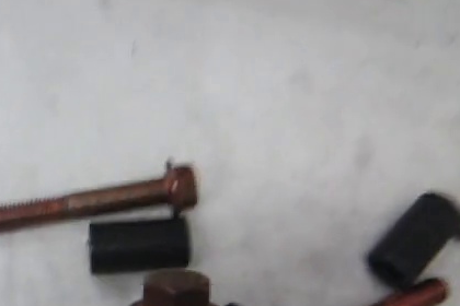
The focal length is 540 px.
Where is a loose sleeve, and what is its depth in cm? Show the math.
Location: (140, 245)
Edges: (89, 249), (189, 240)
Apparent span = √((189 − 89)² + (249 − 240)²) = 100 px
Physical span ≈ 3.0 cm
Depth = focal length × physical span / apparent span = 540 × 3.0 / 100 = 16.2 cm
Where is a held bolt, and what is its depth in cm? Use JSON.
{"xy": [177, 299], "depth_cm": 10.4}
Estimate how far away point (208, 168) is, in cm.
16.9
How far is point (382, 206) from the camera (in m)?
0.172
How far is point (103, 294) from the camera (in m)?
0.162
